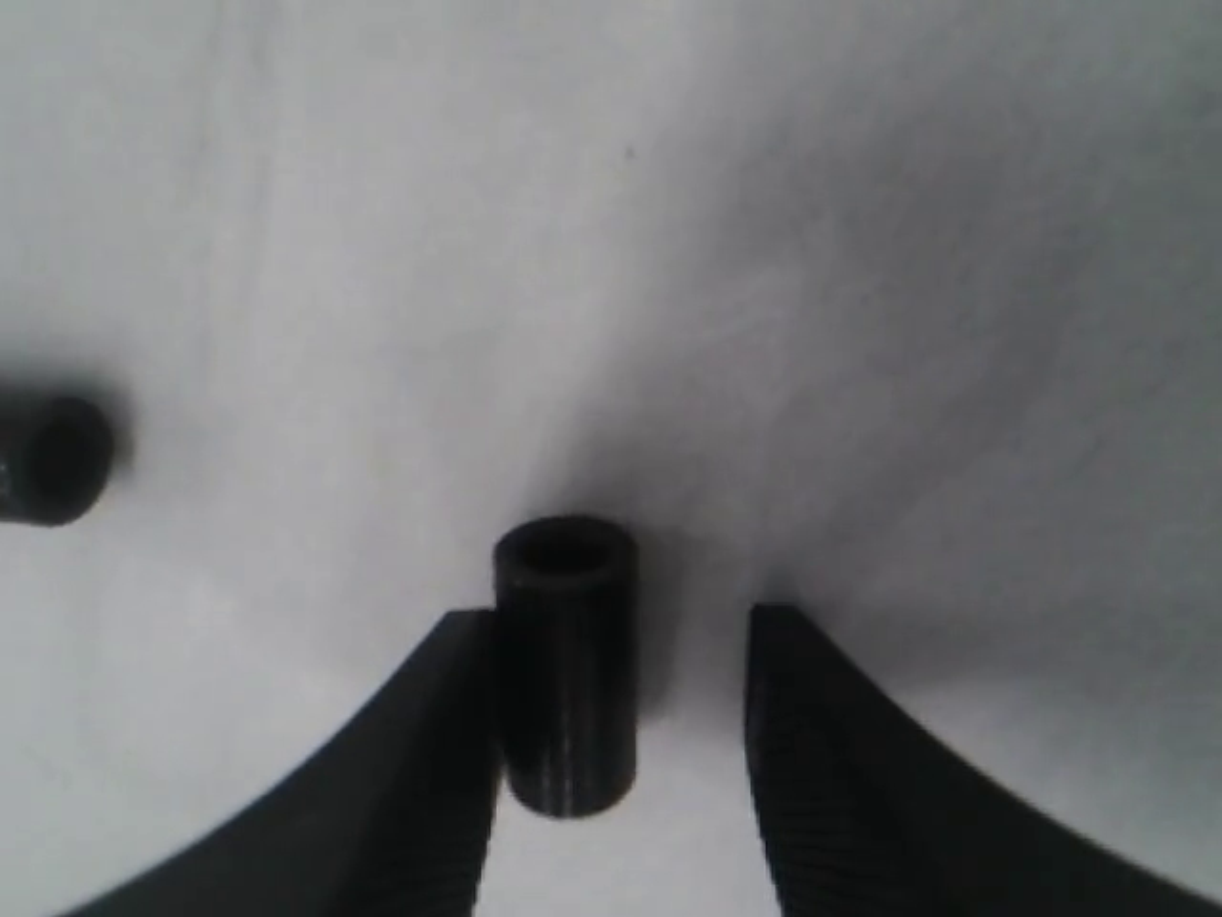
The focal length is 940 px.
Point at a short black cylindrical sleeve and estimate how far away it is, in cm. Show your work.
Pixel: (568, 669)
Edge pixels: (566, 516), (566, 818)
Size in pixels = 818 - 516 = 302 px
True size ≈ 3.8 cm
Distance from the camera = focal length * true size / size in pixels = 940 * 3.8 / 302 = 11.8 cm
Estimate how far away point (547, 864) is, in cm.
15.4
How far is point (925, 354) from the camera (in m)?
0.11
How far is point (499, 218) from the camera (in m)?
0.12
